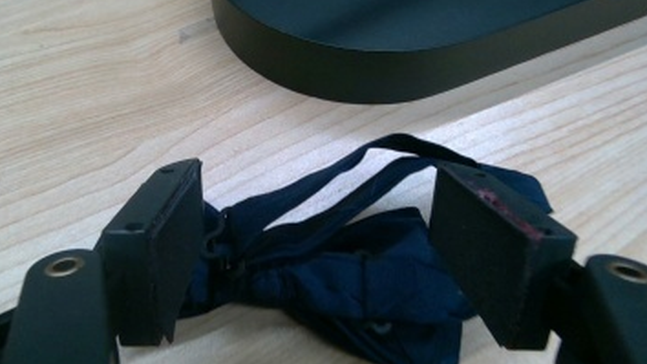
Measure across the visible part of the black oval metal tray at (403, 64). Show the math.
Physical size ≈ 18.8 cm
Edges: (218, 25), (620, 25)
Size in the image = 620 - 218 = 402 px
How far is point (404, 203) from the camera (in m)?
0.141
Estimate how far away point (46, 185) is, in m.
0.153
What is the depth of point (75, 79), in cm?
18.1
